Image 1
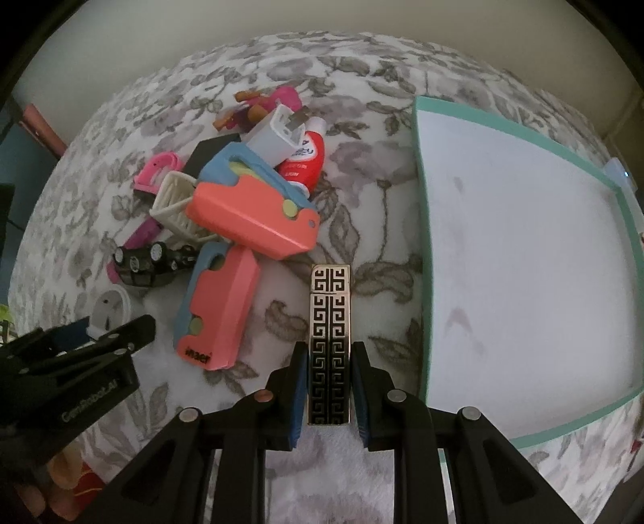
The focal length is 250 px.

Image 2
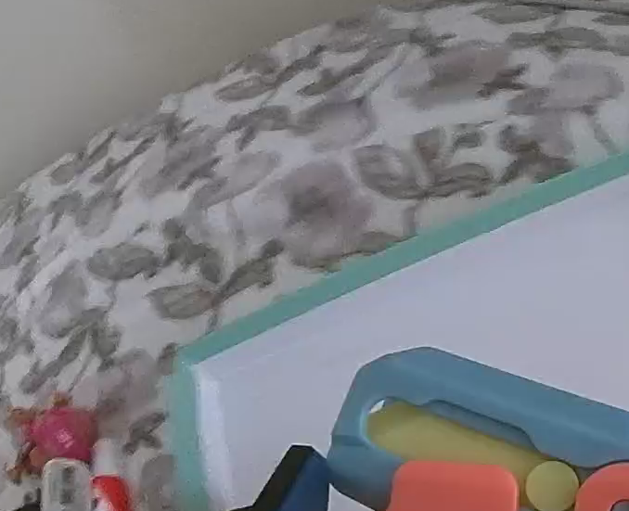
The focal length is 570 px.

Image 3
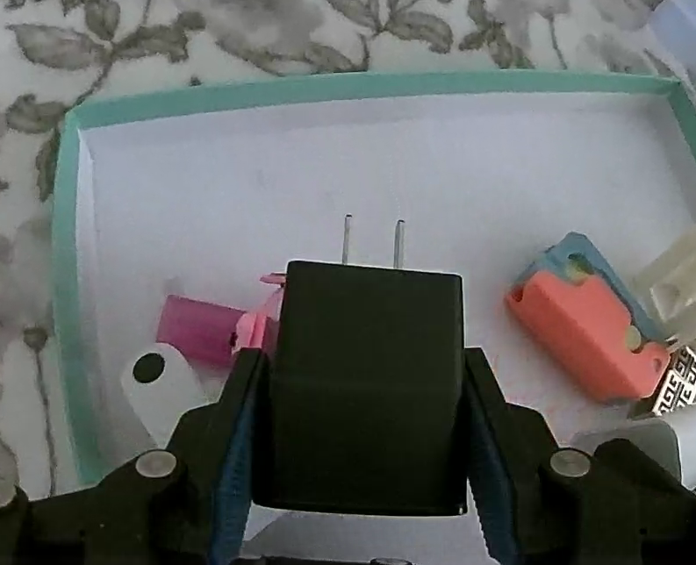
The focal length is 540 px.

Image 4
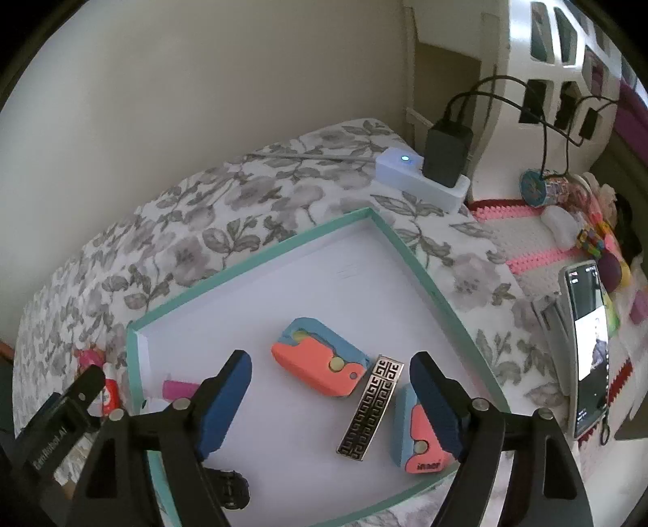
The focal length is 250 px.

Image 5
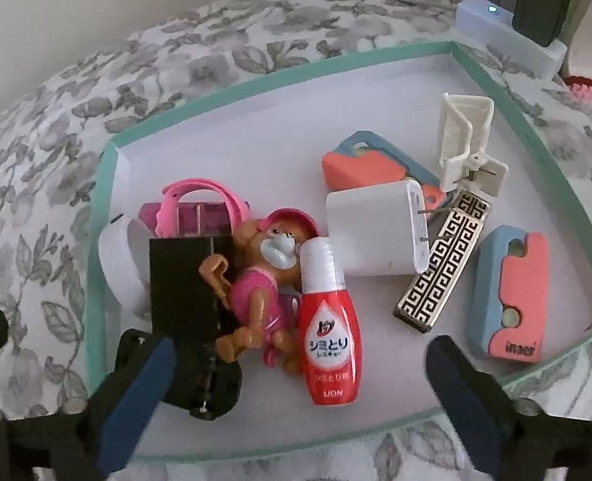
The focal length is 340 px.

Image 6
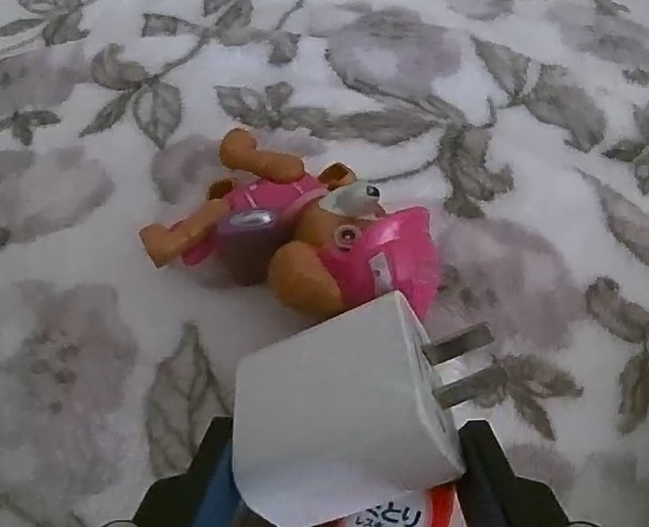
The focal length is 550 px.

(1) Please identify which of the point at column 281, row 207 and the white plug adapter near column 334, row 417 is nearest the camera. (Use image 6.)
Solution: white plug adapter near column 334, row 417
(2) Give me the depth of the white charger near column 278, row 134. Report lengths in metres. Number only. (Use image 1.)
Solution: 0.123
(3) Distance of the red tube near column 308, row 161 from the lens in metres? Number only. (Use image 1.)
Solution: 0.142
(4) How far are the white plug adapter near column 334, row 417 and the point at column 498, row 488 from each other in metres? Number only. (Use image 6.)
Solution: 0.032
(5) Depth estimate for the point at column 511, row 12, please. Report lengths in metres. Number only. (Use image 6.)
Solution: 0.244
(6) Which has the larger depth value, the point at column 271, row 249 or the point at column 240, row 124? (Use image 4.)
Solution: point at column 240, row 124
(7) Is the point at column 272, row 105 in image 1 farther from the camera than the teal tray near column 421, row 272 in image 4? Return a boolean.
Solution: False
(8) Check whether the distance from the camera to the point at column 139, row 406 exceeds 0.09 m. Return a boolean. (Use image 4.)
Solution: True
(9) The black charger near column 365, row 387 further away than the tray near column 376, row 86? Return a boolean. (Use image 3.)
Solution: False
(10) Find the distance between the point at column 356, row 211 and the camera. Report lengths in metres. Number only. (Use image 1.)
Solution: 0.148
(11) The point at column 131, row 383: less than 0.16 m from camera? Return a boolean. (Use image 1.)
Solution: True
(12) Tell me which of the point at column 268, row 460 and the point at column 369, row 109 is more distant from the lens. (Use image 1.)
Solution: point at column 369, row 109
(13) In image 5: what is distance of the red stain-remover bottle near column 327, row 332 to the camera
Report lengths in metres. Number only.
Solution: 0.135
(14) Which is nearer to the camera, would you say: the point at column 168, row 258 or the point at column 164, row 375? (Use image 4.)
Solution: point at column 164, row 375
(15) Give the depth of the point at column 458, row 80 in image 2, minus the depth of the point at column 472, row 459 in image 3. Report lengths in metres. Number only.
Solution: 0.235
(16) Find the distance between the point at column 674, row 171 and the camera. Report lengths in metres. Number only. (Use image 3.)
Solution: 0.243
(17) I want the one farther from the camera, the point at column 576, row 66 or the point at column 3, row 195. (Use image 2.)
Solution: point at column 3, row 195
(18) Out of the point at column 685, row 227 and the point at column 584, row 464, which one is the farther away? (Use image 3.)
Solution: point at column 685, row 227
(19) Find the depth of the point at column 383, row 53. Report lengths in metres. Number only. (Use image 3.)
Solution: 0.230
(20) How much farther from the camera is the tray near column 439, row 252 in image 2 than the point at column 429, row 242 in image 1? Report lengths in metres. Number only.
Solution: 0.139
